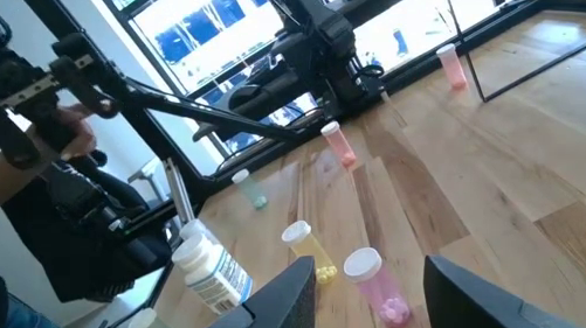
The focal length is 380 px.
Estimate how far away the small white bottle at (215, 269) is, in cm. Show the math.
Real span: about 5.0 cm
Endpoints: (194, 291), (229, 256)
Span in the image = sqrt((229 - 194)^2 + (291 - 256)^2) = 49 px
Distance = focal length * real span / span in the image = 380 * 5.0 / 49 = 38.8 cm
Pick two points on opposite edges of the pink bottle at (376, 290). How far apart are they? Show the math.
Real span: about 6.6 cm
Endpoints: (354, 251), (398, 326)
Span in the image = sqrt((398 - 354)^2 + (326 - 251)^2) = 87 px
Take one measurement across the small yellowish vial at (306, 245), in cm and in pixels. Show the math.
Real span: about 6.7 cm
Endpoints: (289, 225), (333, 277)
Span in the image = sqrt((333 - 289)^2 + (277 - 225)^2) = 68 px
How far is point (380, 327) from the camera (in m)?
0.289
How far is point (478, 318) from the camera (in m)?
0.074
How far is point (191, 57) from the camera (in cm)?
334.9
